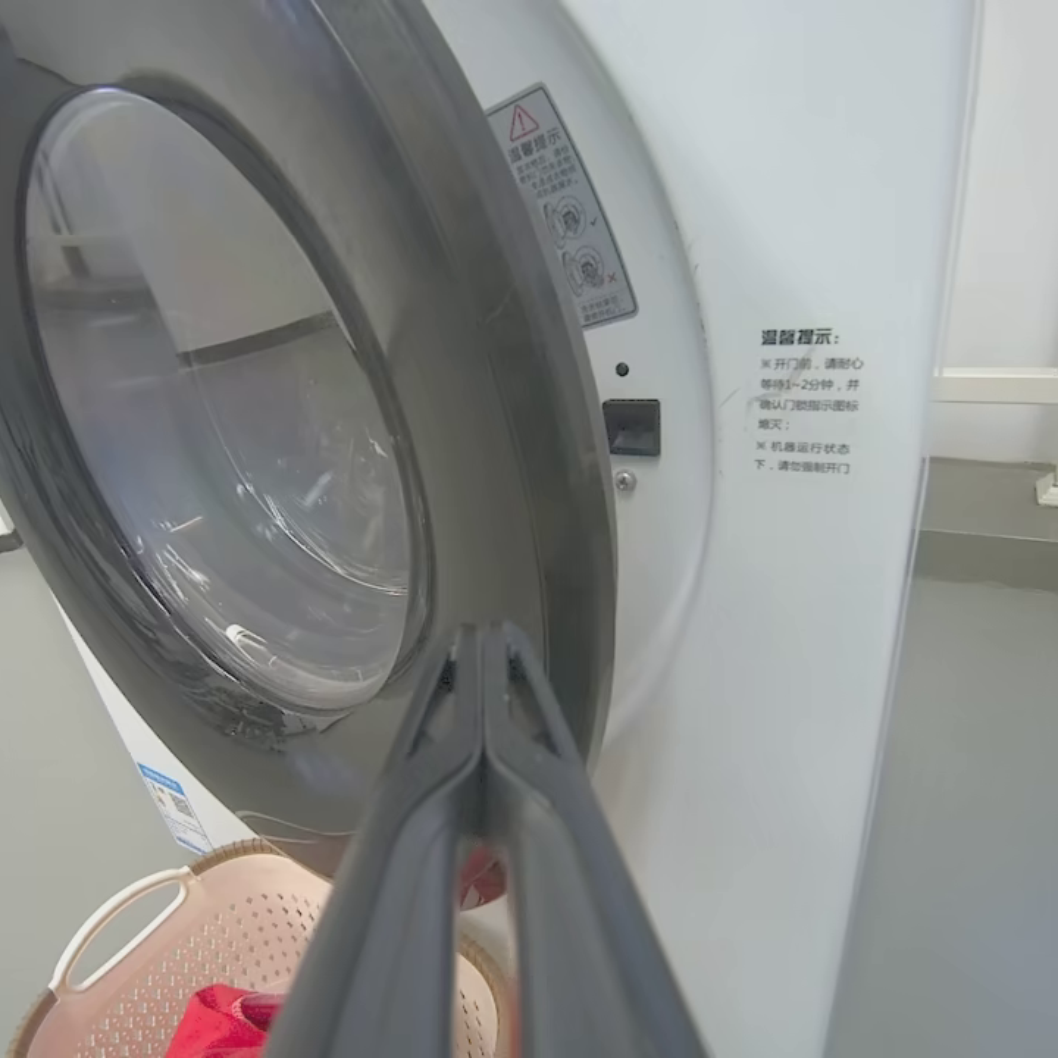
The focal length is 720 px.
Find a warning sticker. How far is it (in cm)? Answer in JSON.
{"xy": [528, 127], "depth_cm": 23.6}
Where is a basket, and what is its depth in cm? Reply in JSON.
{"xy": [228, 938], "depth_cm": 51.9}
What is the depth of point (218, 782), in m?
0.436
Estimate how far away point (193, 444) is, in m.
0.412
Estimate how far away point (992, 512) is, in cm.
85.8
